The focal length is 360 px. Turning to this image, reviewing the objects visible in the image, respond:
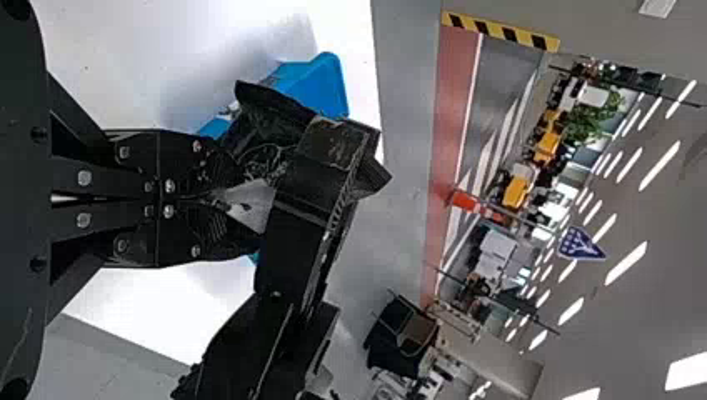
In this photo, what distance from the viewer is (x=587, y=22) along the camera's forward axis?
199.5 cm

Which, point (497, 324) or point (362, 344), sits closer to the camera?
point (362, 344)

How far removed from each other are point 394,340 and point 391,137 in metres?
2.81

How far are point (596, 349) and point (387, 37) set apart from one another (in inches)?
192.49

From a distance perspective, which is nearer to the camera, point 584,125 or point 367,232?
point 367,232

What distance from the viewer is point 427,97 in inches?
118.07

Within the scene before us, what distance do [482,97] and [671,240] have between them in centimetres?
288.0

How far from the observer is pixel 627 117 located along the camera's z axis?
9.24 m

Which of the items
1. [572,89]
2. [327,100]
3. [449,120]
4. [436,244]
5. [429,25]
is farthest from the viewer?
[572,89]

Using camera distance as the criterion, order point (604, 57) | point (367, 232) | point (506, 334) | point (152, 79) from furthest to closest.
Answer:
point (506, 334) → point (367, 232) → point (604, 57) → point (152, 79)

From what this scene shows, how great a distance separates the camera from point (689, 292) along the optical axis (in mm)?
3491

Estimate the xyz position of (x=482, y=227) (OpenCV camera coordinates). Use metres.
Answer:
(2.984, 0.671, 8.352)

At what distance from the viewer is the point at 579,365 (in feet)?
15.85

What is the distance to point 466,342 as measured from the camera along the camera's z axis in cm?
690.1

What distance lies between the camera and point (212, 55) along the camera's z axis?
40.1cm

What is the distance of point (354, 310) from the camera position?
12.725ft

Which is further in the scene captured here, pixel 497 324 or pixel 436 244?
pixel 497 324

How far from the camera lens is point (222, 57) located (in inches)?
16.25

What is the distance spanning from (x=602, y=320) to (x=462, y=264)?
3711mm

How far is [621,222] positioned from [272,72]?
7527mm

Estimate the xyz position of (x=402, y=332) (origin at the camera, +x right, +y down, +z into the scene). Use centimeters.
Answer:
(60.0, 165.2, 443.4)

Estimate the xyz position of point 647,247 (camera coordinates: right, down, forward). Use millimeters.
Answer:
(3987, 665, 4846)

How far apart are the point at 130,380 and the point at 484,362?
6.42 metres
